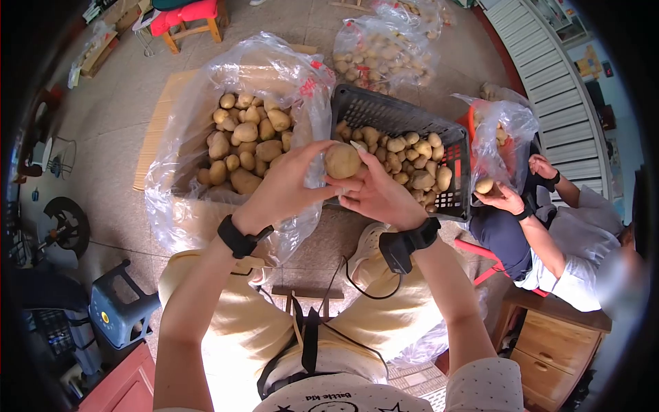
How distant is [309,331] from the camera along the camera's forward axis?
446mm

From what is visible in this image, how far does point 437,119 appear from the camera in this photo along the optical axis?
576 mm

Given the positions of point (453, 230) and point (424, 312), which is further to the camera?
point (453, 230)

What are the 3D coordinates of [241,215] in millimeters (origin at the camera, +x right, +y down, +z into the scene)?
(-102, -3, 235)

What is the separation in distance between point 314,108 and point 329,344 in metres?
0.55

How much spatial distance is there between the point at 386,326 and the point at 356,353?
9.5 centimetres

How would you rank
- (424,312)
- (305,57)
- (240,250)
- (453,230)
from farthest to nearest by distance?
1. (453,230)
2. (305,57)
3. (424,312)
4. (240,250)

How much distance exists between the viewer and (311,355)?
36.2 cm

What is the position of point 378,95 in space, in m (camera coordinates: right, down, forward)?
(0.145, -0.349, 0.524)

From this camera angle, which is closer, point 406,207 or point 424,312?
point 406,207

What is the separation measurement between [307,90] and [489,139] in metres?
0.61

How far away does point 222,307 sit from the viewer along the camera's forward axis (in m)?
0.29

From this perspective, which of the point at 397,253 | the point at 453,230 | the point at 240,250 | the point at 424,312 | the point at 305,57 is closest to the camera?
the point at 240,250

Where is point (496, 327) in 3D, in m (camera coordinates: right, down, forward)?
(1.223, 0.798, 1.007)

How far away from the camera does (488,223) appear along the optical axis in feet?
1.68

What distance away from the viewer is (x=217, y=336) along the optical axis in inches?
10.90

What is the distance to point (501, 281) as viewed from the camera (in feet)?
3.28

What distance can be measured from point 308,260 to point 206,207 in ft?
1.49

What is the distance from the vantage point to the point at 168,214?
43.3 centimetres

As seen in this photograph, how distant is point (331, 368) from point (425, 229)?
330 millimetres

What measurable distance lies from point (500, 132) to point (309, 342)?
1.08 m

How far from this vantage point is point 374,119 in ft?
2.19
